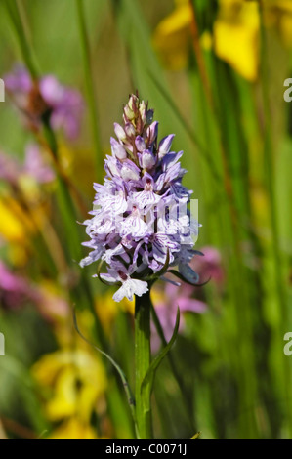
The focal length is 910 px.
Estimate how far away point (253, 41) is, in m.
0.481
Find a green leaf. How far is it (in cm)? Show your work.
Pixel: (117, 369)
Endpoints: (73, 310), (138, 437)
Size in pixels = √((138 − 73)² + (437 − 310)²) = 143 px
True size ≈ 5.2 cm
Distance = focal length × true size / size in pixels = 910 × 5.2 / 143 = 33.1 cm
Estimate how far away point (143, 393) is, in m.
0.326
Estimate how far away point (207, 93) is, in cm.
43.6
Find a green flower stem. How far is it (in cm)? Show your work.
Pixel: (143, 364)
Endpoints: (143, 296), (143, 438)
Size in pixels = 438 − 296 = 142 px
True size ≈ 5.1 cm
Distance = focal length × true size / size in pixels = 910 × 5.1 / 142 = 32.7 cm
